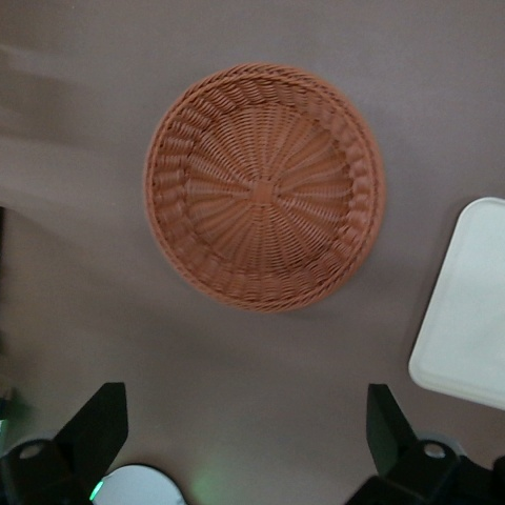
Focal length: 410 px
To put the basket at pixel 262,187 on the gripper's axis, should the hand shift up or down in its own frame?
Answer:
Up.
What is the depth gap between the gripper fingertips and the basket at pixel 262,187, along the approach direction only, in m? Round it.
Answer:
0.38 meters.
